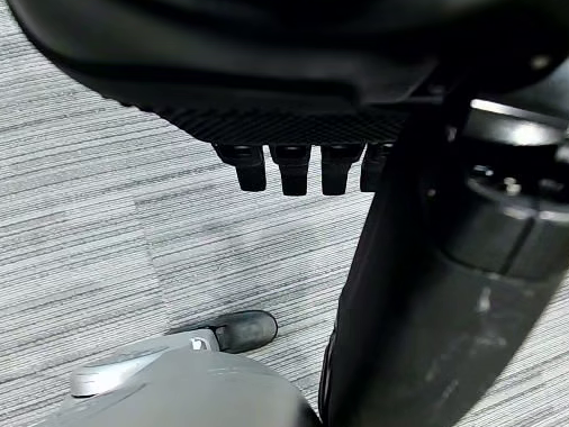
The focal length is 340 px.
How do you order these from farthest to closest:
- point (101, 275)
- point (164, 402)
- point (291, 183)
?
point (101, 275), point (291, 183), point (164, 402)

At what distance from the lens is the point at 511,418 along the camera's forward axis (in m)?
0.608

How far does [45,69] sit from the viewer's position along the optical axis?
2.124ft

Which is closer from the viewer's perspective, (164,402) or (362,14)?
(362,14)

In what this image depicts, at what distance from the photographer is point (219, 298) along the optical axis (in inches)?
23.76

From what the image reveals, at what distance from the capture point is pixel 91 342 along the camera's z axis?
576 millimetres

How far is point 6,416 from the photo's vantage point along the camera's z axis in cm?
54.6

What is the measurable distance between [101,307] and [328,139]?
0.618 metres

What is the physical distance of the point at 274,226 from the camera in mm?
636

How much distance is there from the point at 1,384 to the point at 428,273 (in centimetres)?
73.9

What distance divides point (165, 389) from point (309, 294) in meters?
0.512

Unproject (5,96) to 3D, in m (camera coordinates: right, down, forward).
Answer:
(-0.472, -0.197, 0.638)

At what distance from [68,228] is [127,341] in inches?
8.38

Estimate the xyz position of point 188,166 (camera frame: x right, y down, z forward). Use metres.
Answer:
(-0.172, -0.082, 0.642)

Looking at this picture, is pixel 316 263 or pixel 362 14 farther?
pixel 316 263

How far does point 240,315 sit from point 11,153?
1.534 feet

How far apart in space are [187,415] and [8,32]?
807mm

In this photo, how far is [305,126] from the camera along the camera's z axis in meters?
0.076

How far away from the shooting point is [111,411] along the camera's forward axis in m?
0.110

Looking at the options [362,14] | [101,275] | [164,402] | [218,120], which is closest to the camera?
[362,14]

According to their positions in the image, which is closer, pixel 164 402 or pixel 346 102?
pixel 346 102

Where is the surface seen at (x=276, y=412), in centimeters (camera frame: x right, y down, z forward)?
(-0.2, 5.2, 8.5)

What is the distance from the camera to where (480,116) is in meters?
0.046
